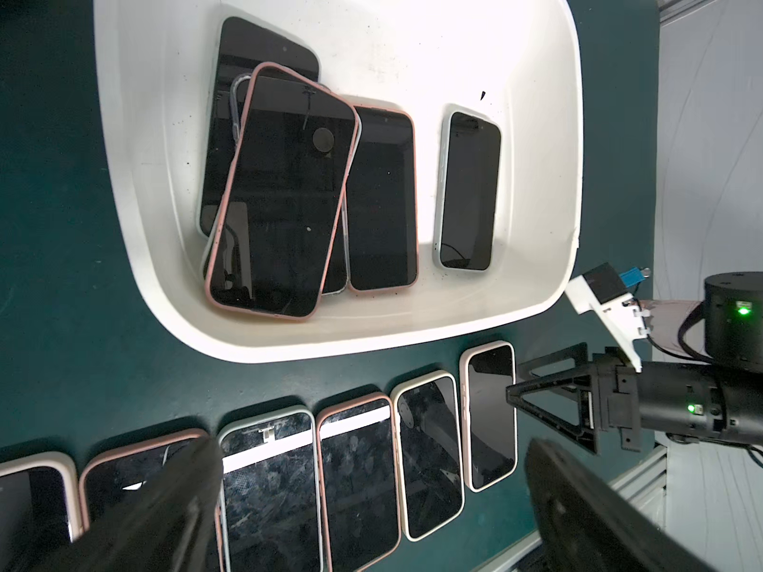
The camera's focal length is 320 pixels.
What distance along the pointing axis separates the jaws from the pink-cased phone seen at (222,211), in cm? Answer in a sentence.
The forward offset of the pink-cased phone seen at (222,211) from the gripper's fingertips along the approach axis is 13 centimeters.
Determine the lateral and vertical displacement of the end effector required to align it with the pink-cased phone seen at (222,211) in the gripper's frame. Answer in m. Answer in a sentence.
In the gripper's frame, pointing the fingers straight at the pink-cased phone seen at (222,211) calls for a shift of 0.09 meters left and 0.03 meters up.
